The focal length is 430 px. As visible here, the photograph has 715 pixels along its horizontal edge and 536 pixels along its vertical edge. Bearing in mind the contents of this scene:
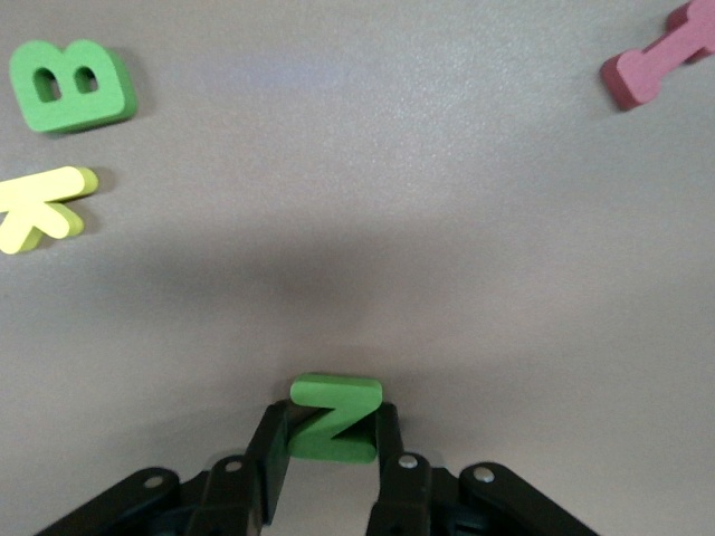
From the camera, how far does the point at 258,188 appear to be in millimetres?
141

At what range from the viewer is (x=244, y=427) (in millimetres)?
158

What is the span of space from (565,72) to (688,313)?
0.093 metres

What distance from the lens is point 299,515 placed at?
0.165 meters

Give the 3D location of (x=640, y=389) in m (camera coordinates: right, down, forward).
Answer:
(0.101, 0.043, 0.155)

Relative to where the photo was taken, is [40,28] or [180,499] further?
[40,28]

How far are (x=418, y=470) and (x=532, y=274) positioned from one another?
75 millimetres

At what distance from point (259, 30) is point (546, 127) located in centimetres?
9.5

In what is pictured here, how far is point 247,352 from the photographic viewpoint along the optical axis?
0.499ft

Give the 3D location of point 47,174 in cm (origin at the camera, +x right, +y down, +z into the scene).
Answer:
(-9.7, -2.9, 13.3)

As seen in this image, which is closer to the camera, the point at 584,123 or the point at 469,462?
the point at 584,123

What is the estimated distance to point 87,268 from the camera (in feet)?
0.480

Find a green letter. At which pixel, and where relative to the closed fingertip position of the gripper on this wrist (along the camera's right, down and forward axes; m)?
(333, 417), offset (0.002, -0.009, -0.016)

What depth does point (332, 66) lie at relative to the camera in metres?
0.134

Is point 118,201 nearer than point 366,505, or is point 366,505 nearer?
point 118,201

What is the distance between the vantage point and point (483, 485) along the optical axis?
0.104 m

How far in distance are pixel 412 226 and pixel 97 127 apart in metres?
0.107

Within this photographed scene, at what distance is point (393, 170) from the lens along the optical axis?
0.460ft
